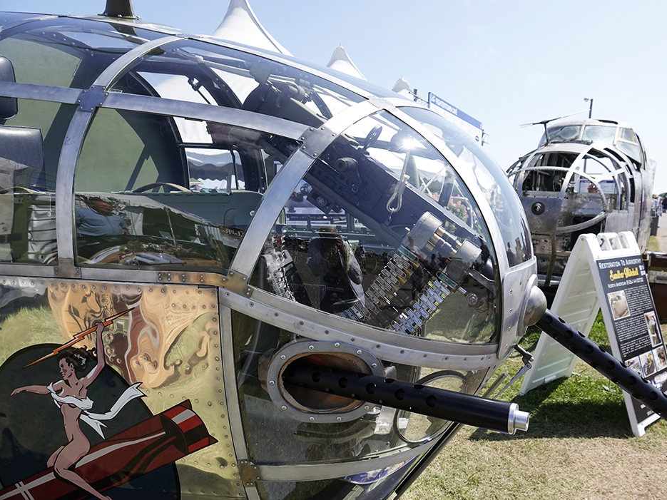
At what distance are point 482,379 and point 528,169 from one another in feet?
25.9

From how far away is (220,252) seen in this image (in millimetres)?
1686

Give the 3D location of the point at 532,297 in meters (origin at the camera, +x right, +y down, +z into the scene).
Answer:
(0.83, 0.20, 2.11)

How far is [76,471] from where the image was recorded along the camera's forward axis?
183 centimetres

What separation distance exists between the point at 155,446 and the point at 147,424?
89 mm

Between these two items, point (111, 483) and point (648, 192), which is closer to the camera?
point (111, 483)

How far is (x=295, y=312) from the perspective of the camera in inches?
65.3

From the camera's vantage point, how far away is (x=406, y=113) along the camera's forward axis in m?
2.07

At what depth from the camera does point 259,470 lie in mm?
1800

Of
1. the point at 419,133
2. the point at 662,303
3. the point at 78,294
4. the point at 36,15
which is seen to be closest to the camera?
the point at 78,294

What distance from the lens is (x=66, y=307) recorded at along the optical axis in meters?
1.70

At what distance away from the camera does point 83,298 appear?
1.69m

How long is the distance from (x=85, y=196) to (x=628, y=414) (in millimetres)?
4645

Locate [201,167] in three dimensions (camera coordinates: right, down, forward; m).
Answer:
(-0.55, -0.34, 2.09)

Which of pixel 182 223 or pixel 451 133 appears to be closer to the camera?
pixel 182 223

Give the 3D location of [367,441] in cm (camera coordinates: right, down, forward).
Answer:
(13, 74, 194)

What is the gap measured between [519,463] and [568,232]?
5642 millimetres

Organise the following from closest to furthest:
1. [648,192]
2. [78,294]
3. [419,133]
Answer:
[78,294] < [419,133] < [648,192]

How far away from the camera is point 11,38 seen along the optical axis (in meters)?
2.29

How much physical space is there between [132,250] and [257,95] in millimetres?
855

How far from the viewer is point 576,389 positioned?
205 inches

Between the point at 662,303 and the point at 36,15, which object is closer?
the point at 36,15

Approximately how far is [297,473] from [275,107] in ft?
4.64
